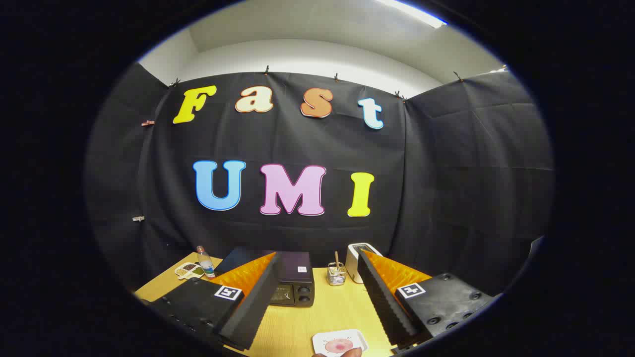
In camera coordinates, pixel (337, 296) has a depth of 0.529 m.
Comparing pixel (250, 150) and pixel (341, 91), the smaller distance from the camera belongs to pixel (250, 150).
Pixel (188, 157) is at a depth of 0.700 m.
